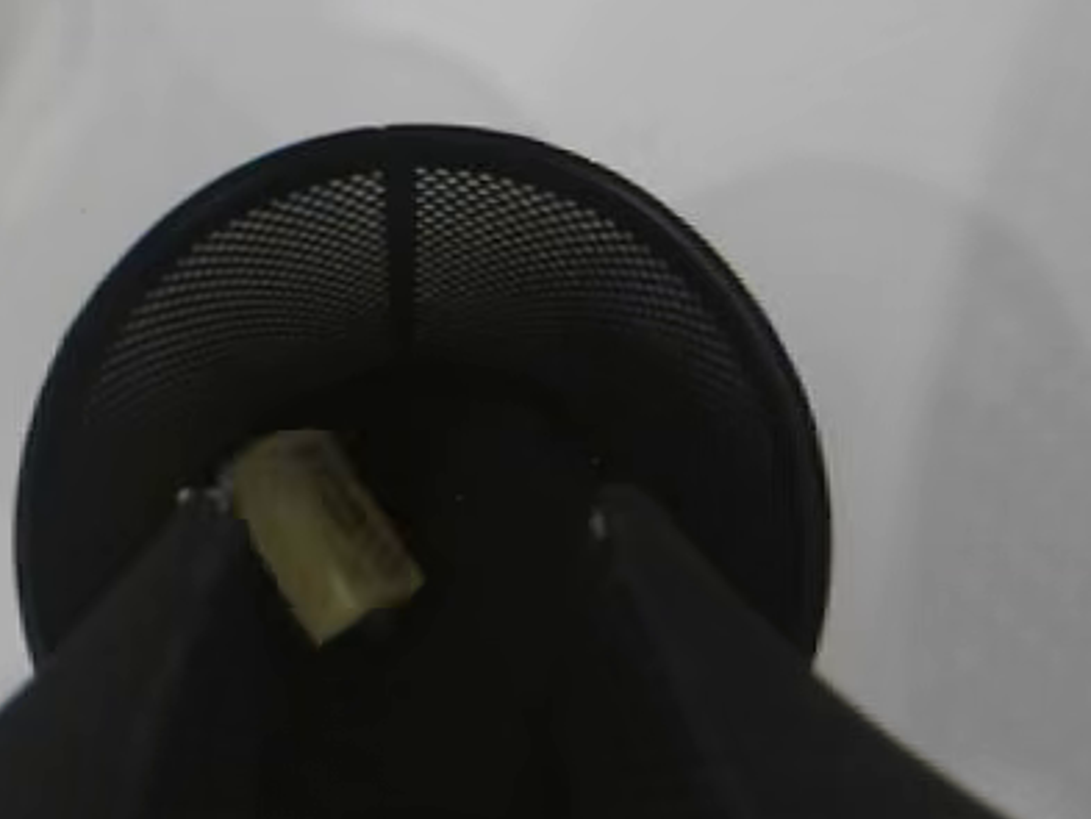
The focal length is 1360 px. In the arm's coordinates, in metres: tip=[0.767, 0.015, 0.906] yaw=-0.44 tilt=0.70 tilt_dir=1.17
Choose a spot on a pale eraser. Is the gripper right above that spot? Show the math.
Pale eraser: pixel (326, 528)
Going straight down, the gripper lands at: (414, 571)
Error right in the picture ≈ -0.014 m
Error up in the picture ≈ 0.007 m
Picture right, in the arm's axes = (cos(yaw), sin(yaw)) = (cos(-0.44), sin(-0.44)) = (0.905, -0.426)
Picture up, in the arm's axes = (-sin(yaw), cos(yaw)) = (0.426, 0.905)
Move = error right × picture right + error up × picture up = -0.014 × (0.905, -0.426) + 0.007 × (0.426, 0.905) = (-0.010, 0.012) m
Target = tip + move = (0.767, 0.015) + (-0.010, 0.012) = (0.757, 0.027) m
Distance to move = √((-0.010)² + 0.012²) = 0.016 m
Lined up (within 0.02 m)? 0.016 < 0.02, so yes
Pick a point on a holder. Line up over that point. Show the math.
Holder: pixel (412, 170)
Going straight down, the gripper lands at: (414, 571)
Error right in the picture ≈ 0.001 m
Error up in the picture ≈ 0.042 m
Picture right, in the arm's axes = (cos(yaw), sin(yaw)) = (cos(-0.44), sin(-0.44)) = (0.905, -0.426)
Picture up, in the arm's axes = (-sin(yaw), cos(yaw)) = (0.426, 0.905)
Move = error right × picture right + error up × picture up = 0.001 × (0.905, -0.426) + 0.042 × (0.426, 0.905) = (0.019, 0.038) m
Target = tip + move = (0.767, 0.015) + (0.019, 0.038) = (0.786, 0.053) m
Distance to move = √(0.019² + 0.038²) = 0.042 m
Lined up to begin with (within 0.02 m)? 0.042 ≥ 0.02, so no
